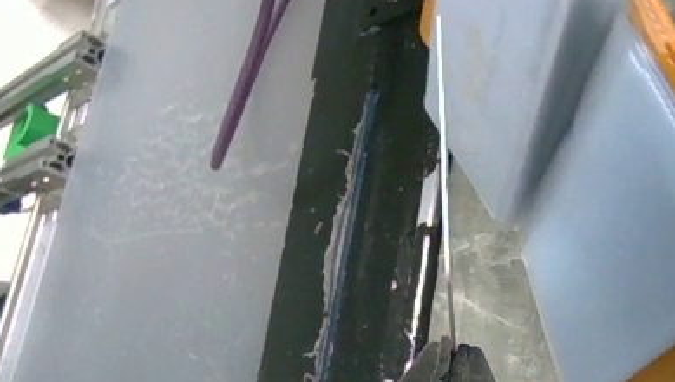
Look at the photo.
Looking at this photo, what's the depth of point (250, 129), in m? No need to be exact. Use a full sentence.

Along the camera's viewing axis, point (250, 129) is 0.55 m out.

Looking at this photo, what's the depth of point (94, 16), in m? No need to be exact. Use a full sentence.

Along the camera's viewing axis, point (94, 16) is 0.92 m out.

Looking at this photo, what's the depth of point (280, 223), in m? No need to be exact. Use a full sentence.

Along the camera's viewing axis, point (280, 223) is 0.48 m out.

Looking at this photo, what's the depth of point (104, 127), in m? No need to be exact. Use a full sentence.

Along the camera's viewing axis, point (104, 127) is 0.77 m out.

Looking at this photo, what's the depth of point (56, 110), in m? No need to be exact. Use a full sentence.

Along the camera's viewing axis, point (56, 110) is 0.91 m out.

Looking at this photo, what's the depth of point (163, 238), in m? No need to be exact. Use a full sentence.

Along the camera's viewing axis, point (163, 238) is 0.59 m out.

